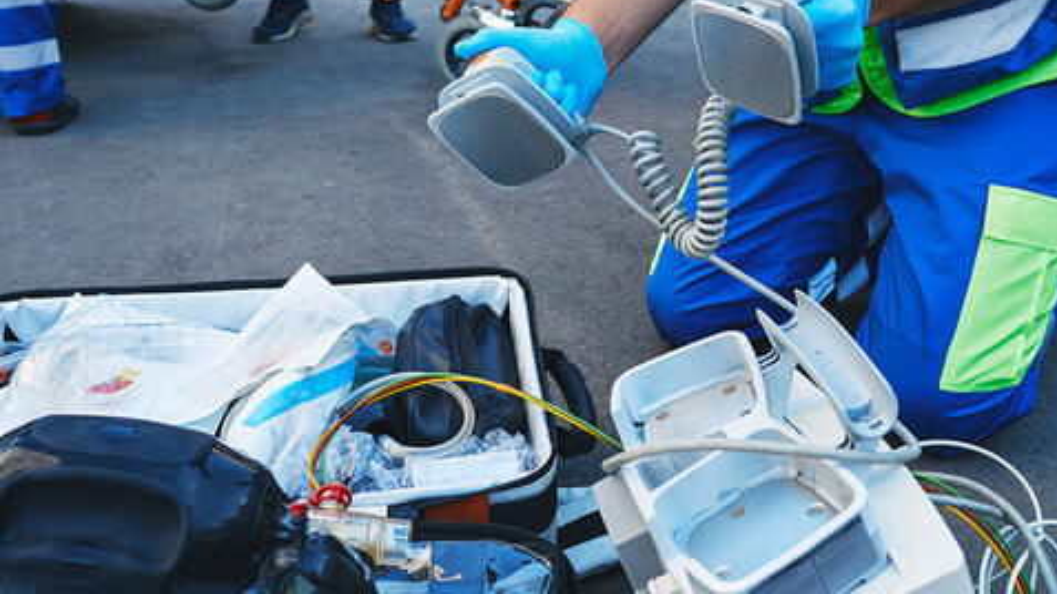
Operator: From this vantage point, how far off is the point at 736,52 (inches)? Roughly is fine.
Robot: 68 inches
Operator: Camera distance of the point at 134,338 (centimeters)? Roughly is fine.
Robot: 211 centimeters
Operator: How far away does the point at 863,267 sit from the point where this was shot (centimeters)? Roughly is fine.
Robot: 267 centimeters
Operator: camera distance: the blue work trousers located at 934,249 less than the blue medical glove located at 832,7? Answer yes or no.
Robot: No
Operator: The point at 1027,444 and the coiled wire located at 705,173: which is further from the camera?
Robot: The point at 1027,444
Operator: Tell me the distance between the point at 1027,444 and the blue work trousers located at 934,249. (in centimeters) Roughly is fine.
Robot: 27 centimeters
